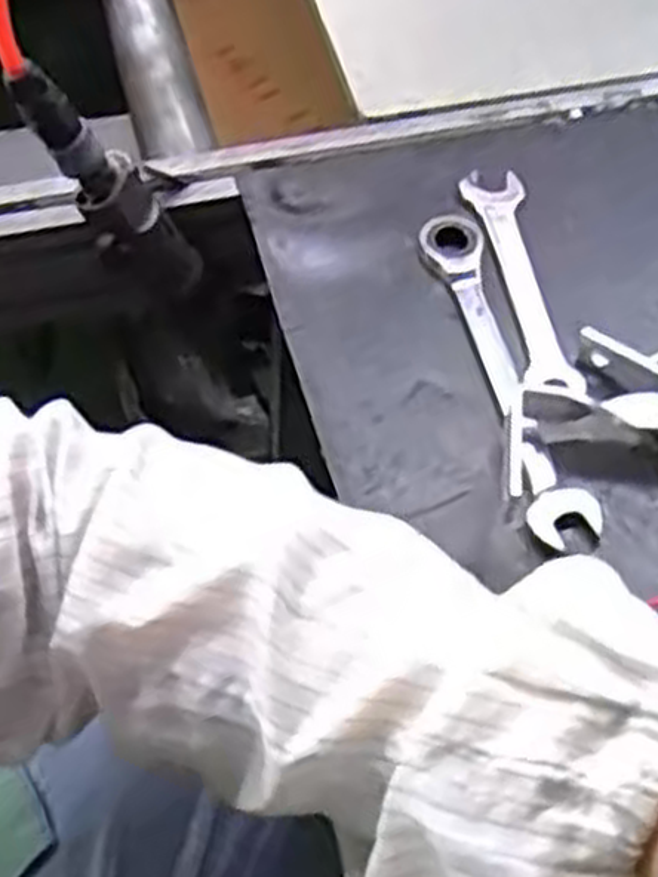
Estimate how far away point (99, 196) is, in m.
0.589
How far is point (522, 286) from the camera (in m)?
0.603
